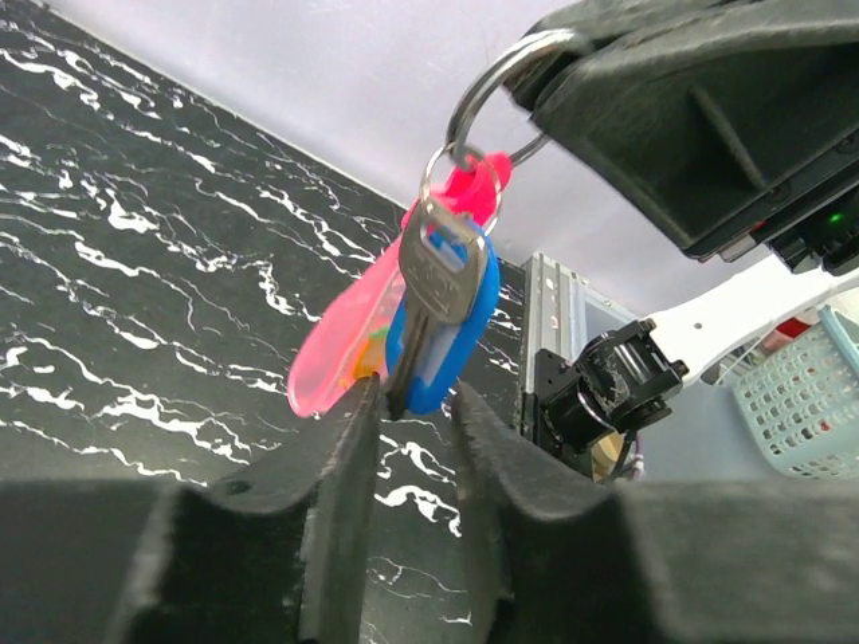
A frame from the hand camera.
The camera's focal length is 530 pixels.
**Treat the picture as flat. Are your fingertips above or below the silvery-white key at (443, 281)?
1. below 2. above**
1

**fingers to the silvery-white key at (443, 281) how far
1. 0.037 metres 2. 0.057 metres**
2

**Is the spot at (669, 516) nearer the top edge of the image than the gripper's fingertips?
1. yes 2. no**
2

